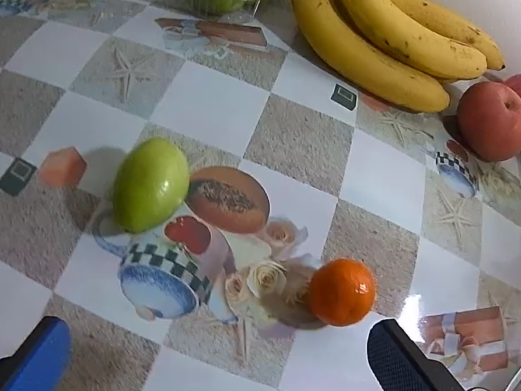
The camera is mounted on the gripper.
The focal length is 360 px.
If a scanner swept across the photo starting from its left edge, which would it reach first, the loose orange near (342,291) or the loose green fruit near (149,184)?
A) the loose green fruit B) the loose orange
Answer:
A)
Numbering them 1 and 2 from the right in this photo, which gets number 1, the loose green fruit near (149,184) or the loose orange near (342,291)?
A) the loose orange B) the loose green fruit
Answer:
A)
